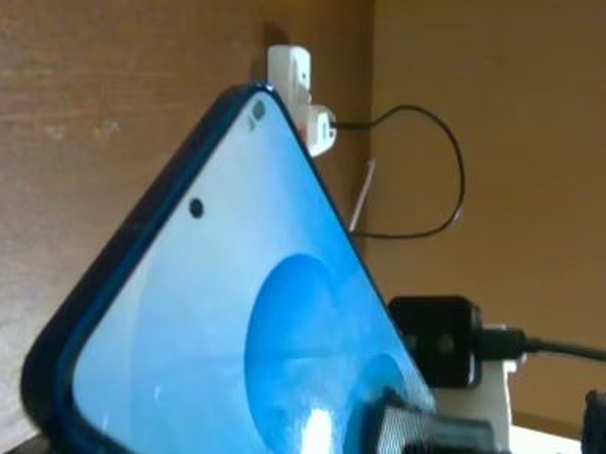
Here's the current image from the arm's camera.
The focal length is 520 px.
The distance from the camera to the spot at pixel (8,332) is 11.4 inches.
Ranking the spot at pixel (361,196) and the spot at pixel (190,304) by depth, the farther comes out as the spot at pixel (361,196).
The estimated depth of the spot at pixel (225,195) from the camera is 3.8 inches.
The spot at pixel (532,222) appears at a camera distance of 32.2 inches.
The z-distance from the camera to the spot at pixel (576,208) is 30.9 inches.
From the lens, the spot at pixel (174,342) is about 3.3 inches away.
